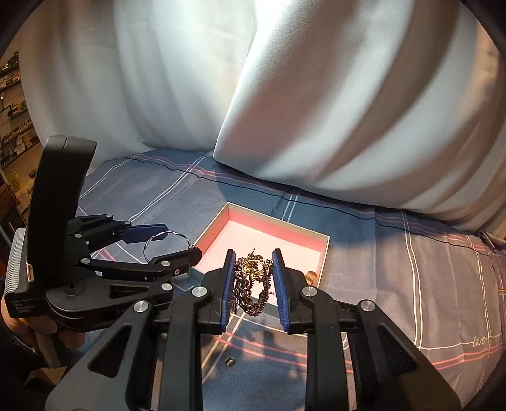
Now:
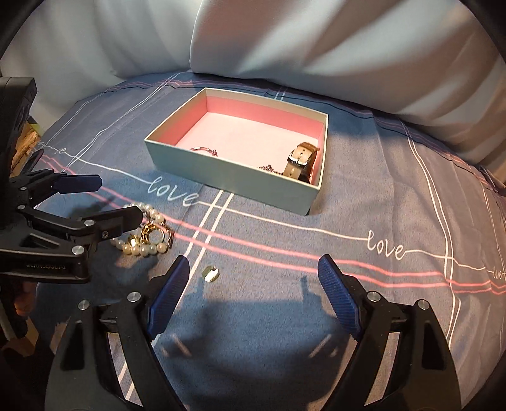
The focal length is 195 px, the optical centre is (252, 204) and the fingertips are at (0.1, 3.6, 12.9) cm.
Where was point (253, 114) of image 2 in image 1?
[268, 229]
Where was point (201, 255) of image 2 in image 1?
[224, 349]
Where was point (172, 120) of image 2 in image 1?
[203, 238]
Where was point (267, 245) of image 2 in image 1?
[269, 345]
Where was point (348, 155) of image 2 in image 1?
[343, 266]
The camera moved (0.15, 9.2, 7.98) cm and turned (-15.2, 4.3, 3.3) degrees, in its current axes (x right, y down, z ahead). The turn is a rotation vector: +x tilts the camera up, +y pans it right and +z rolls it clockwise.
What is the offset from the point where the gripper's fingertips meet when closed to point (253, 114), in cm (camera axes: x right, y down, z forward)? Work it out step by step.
In image 1: (268, 229)
Lens distortion: too large to triangulate
Depth ≈ 28.5 cm
Right of the camera ≈ 0.2 cm
Down from the camera ≈ -14.2 cm
Offset = (right, down, depth) - fingertips = (0.2, -14.2, 28.5) - (0.1, 3.6, 12.9) = (0.1, -17.8, 15.6) cm
Would closing now pinch that exact spot? no
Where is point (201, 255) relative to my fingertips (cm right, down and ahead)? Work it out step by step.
In image 1: (224, 349)
Lens distortion: too large to triangulate
Depth ≈ 17.1 cm
Right of the camera ≈ -4.7 cm
Down from the camera ≈ 4.8 cm
Offset = (right, down, depth) - fingertips = (-4.7, 4.8, 17.1) - (0.1, 3.6, 12.9) = (-4.8, 1.2, 4.2) cm
Would closing now pinch that exact spot? no
